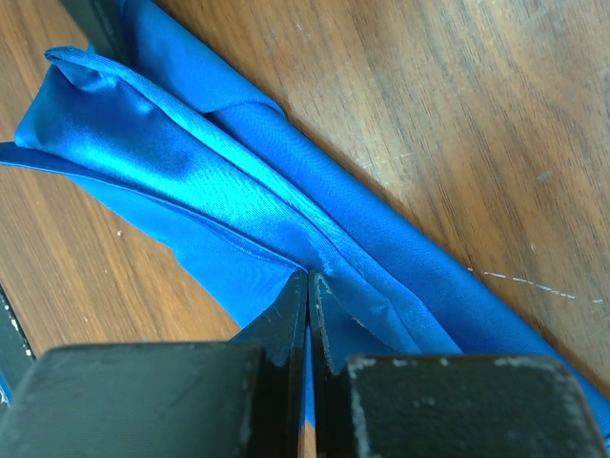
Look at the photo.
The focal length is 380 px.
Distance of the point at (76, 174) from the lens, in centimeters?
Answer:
That's 15.6 cm.
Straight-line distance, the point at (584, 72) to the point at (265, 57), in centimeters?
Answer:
Somewhere around 10.2 cm.
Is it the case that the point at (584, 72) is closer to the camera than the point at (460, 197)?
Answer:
yes
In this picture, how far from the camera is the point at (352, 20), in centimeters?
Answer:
12.3 cm from the camera.
